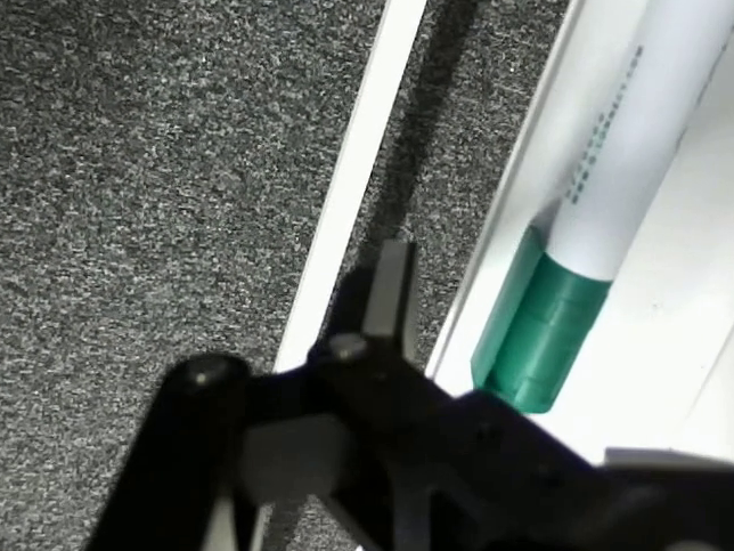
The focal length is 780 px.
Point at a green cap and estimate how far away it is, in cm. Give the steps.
Pixel: (553, 323)
Edge pixels: (511, 319), (577, 353)
Apparent size = √((577 − 511)² + (353 − 319)²) = 74 px
Actual size ≈ 1.6 cm
Distance from the camera = focal length × actual size ÷ apparent size = 780 × 1.6 ÷ 74 = 16.9 cm
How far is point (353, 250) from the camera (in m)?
0.896
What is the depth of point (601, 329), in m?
0.184
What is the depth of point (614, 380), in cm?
19.1
